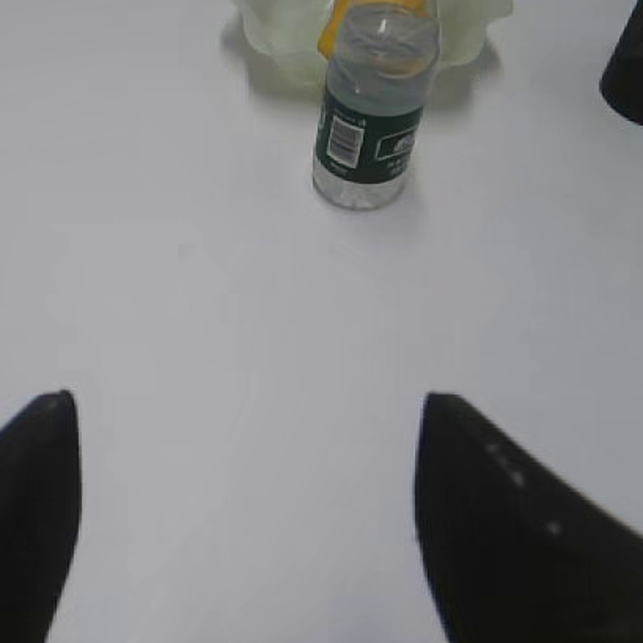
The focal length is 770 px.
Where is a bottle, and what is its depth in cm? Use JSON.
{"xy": [387, 49], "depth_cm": 40.2}
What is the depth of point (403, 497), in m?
0.358
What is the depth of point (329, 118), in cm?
44.5
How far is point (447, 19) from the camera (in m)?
0.597
